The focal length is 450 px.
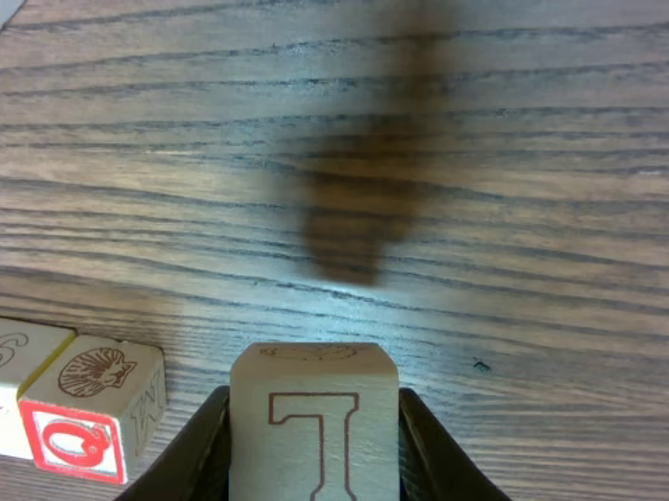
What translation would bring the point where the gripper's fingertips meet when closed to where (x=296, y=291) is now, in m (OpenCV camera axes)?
(-0.007, -0.023, 0.036)

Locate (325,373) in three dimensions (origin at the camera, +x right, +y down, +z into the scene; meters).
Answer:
(-0.002, 0.022, 0.081)

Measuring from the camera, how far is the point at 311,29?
99mm

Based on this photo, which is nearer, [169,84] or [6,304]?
[169,84]

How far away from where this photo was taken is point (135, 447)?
0.14 meters

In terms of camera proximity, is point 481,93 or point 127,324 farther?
point 127,324

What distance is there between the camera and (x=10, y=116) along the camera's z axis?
0.11 metres

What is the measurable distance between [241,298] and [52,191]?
0.06 meters

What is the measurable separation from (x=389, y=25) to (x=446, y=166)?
0.04 metres

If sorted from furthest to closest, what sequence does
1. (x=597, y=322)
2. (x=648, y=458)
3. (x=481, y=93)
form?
(x=648, y=458)
(x=597, y=322)
(x=481, y=93)

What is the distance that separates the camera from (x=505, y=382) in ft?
0.46

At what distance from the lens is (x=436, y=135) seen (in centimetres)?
10.7

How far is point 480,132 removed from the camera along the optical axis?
106mm

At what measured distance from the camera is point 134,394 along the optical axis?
0.423 ft

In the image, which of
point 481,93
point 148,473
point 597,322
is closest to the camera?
point 148,473

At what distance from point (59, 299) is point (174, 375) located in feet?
0.15

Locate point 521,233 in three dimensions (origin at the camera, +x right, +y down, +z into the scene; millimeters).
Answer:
(47, -4, 117)

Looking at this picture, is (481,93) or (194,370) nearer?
(481,93)

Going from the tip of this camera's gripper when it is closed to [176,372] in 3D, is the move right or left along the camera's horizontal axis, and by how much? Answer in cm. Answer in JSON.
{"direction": "left", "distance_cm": 4.9}

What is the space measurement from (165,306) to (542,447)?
13.0 cm

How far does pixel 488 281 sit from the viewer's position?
0.12 m

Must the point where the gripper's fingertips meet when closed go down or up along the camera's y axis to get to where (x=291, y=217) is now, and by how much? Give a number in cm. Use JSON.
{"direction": "up", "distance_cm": 4.3}

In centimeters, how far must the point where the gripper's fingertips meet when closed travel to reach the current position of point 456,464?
3.8

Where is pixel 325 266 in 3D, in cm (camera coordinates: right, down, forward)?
(-0.3, 0.4, 12.6)

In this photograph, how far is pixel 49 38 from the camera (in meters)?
0.10

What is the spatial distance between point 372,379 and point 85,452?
9.8cm
